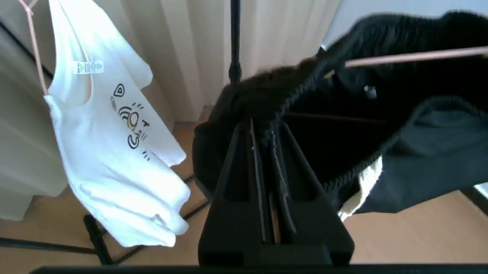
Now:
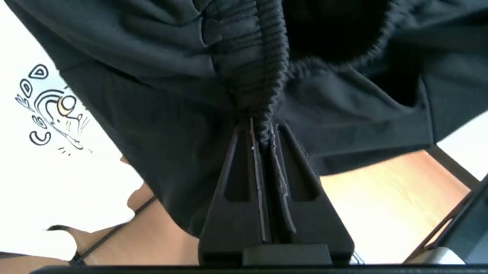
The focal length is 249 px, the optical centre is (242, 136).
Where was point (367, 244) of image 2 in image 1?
out of view
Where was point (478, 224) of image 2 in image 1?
out of view
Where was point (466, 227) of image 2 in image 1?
out of view
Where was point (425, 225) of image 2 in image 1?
out of view
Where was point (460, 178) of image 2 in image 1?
out of view
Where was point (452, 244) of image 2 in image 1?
out of view
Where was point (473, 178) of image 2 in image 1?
out of view
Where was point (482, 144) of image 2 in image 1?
out of view
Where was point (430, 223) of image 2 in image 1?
out of view
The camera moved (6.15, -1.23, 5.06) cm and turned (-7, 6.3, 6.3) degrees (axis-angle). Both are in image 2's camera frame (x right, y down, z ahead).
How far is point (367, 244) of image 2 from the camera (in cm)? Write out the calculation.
Same point in image 1: out of view, so can't triangulate
Depth: about 123.0 cm
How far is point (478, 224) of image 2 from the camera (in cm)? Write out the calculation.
Same point in image 1: out of view, so can't triangulate
Depth: about 38.1 cm
